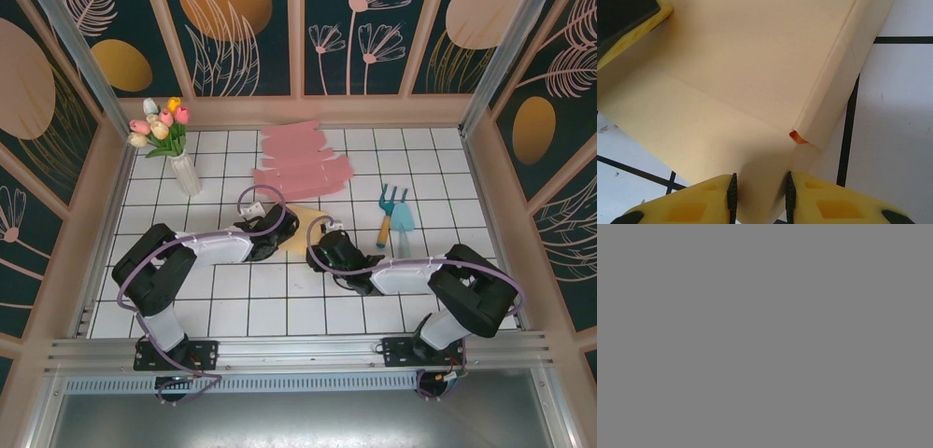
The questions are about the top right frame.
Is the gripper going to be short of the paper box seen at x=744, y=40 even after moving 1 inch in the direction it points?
yep
